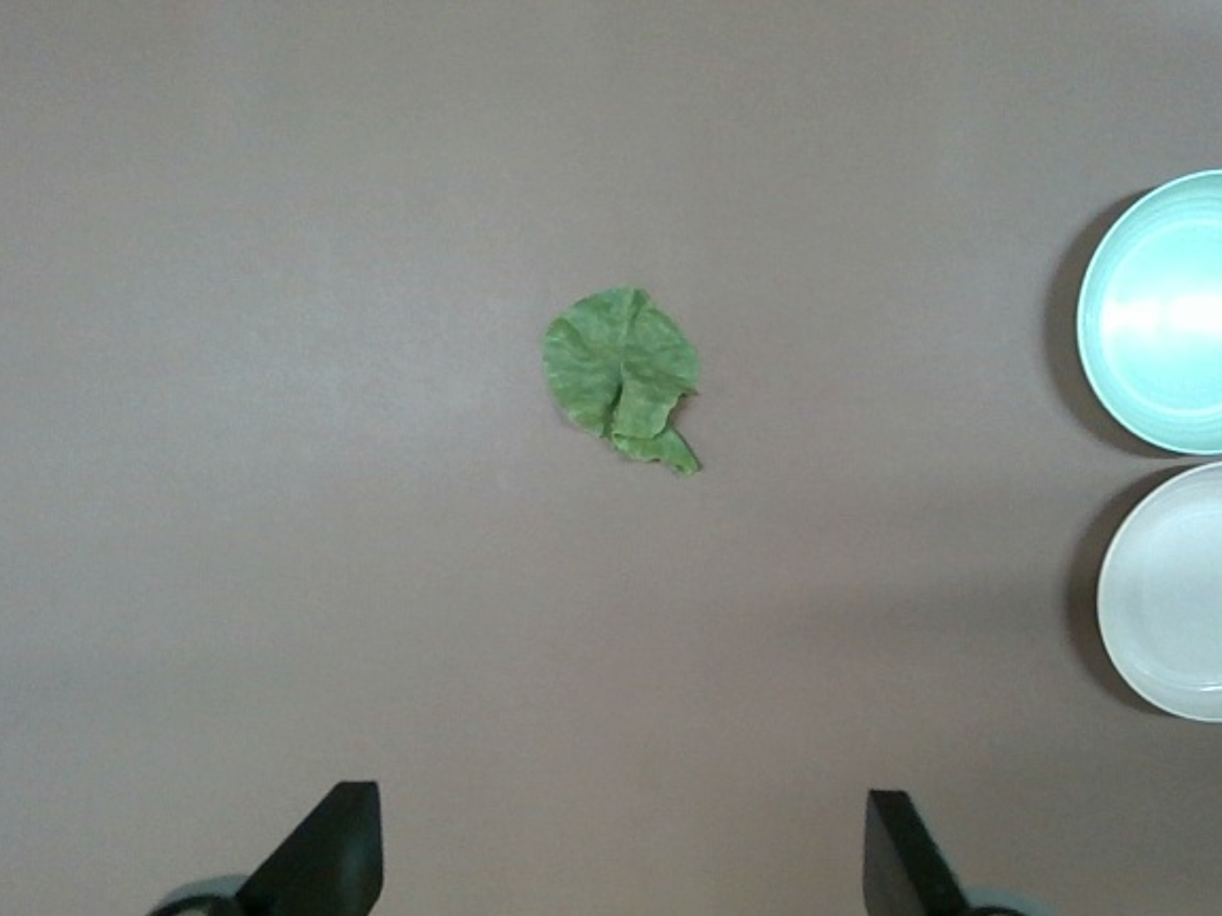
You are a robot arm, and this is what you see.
The estimated width of the leaf at <619, 362> is 108 mm.
From the lens, the blue plate at <1214, 292> is about 595 mm away.
